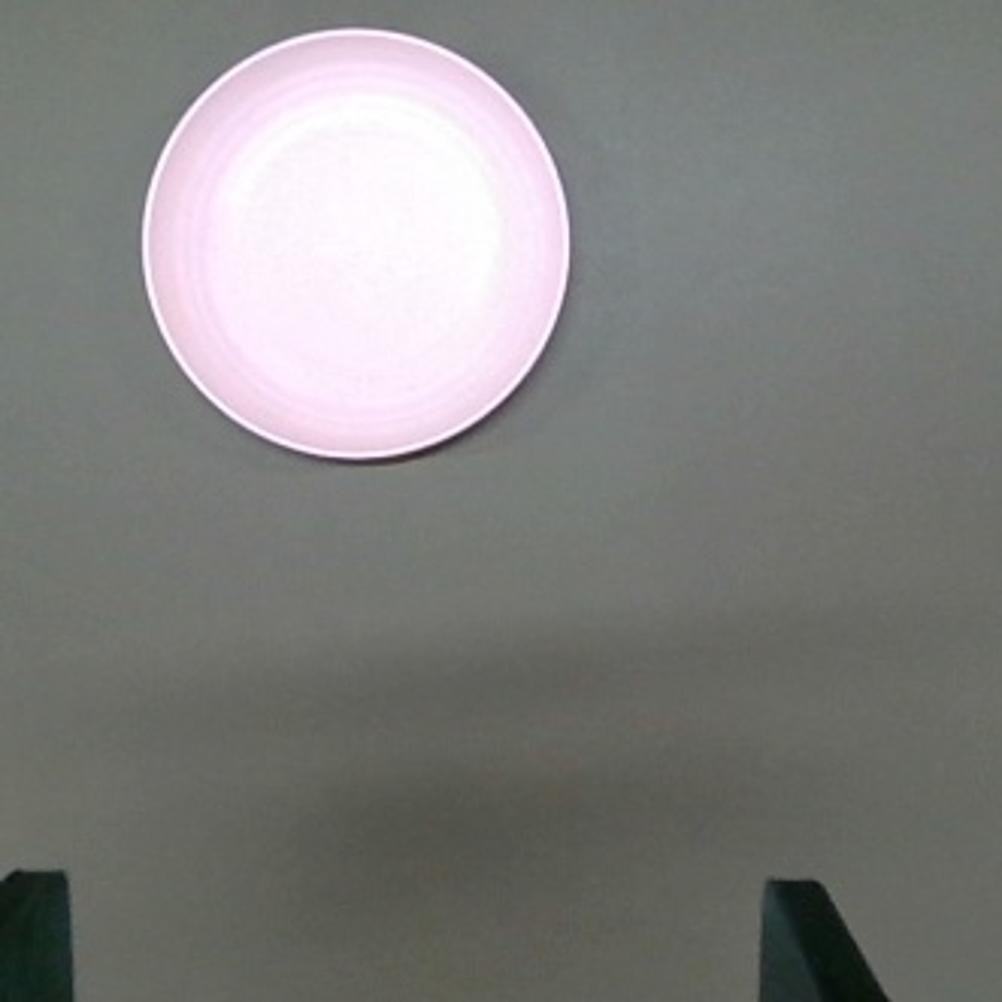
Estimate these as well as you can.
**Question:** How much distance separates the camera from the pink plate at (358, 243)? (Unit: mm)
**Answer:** Roughly 563 millimetres.

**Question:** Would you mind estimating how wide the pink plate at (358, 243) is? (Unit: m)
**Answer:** Roughly 0.199 metres.

